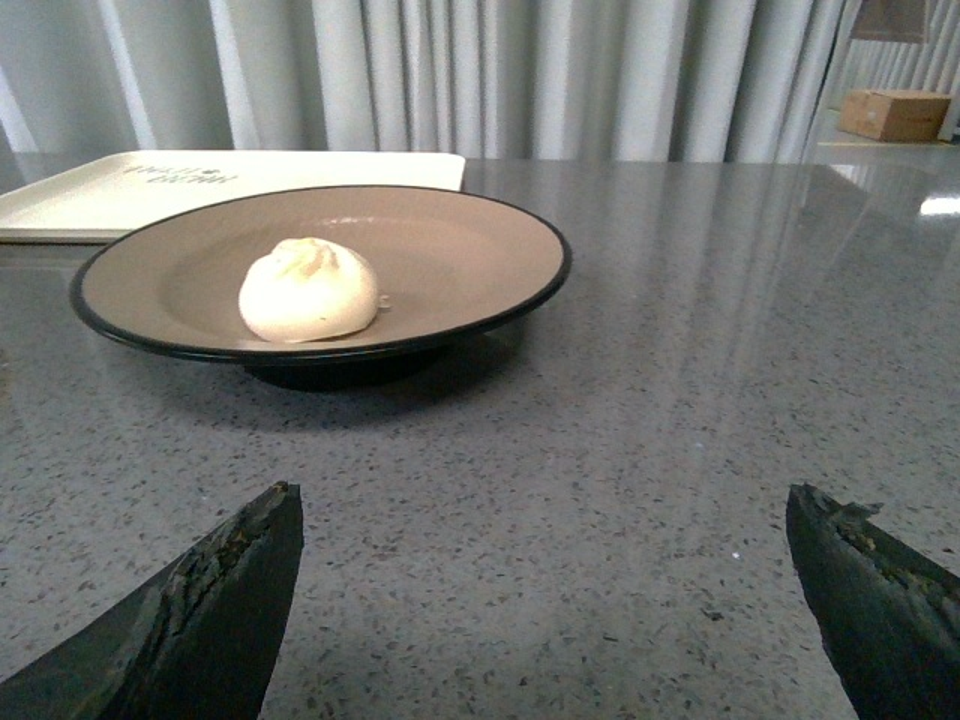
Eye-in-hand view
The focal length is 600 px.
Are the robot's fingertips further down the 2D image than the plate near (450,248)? yes
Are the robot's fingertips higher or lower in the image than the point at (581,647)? higher
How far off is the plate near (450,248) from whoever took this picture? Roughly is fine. 34 cm
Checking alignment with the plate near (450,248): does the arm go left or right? left
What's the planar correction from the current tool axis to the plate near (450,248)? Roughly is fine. left by 3 cm and down by 4 cm
